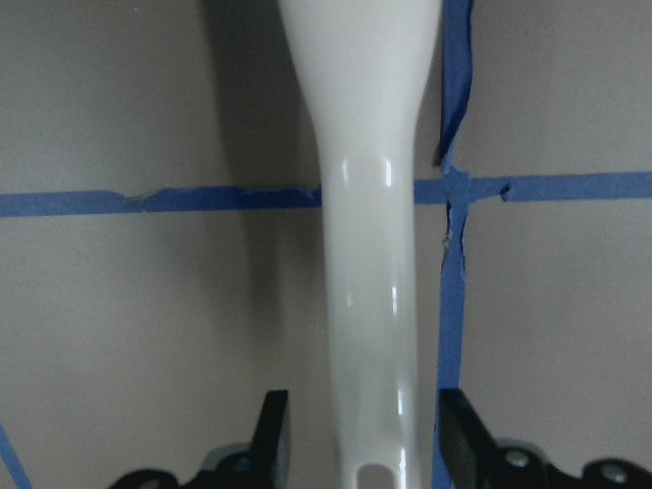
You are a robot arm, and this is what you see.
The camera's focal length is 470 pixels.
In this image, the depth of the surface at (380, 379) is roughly 11.8 cm.
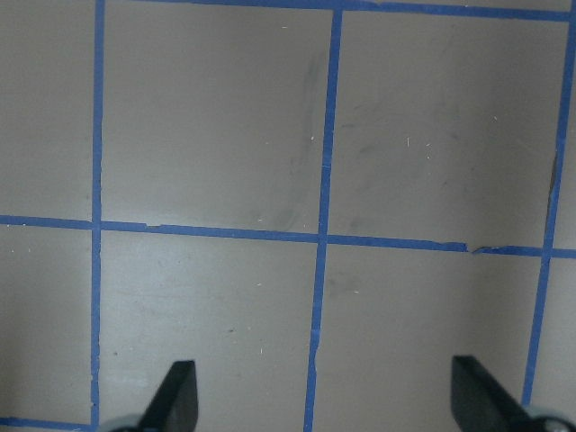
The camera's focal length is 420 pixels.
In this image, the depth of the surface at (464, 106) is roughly 42.5 cm.
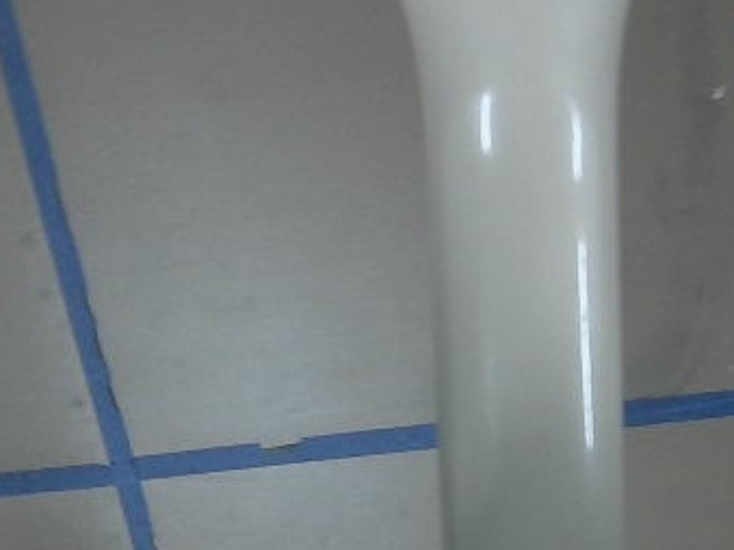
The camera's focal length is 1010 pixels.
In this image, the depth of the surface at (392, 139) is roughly 33.1 cm.
